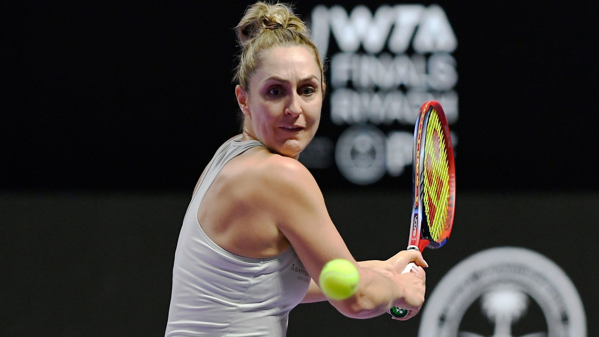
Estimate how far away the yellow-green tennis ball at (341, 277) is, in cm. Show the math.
Endpoints: (339, 258), (339, 300)
Physical size ≈ 7.3 cm
Apparent size = 300 - 258 = 42 px
Focal length ≈ 6290 px
Depth = focal length * physical size / apparent size = 6290 * 7.3 / 42 = 1093.3 cm
